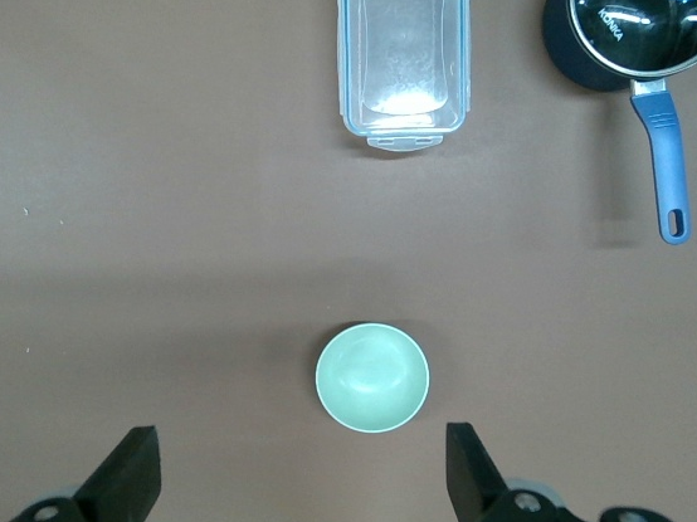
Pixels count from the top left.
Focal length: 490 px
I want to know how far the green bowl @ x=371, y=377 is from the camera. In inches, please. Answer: 24.8in
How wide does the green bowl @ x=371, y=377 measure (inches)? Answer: 5.5in
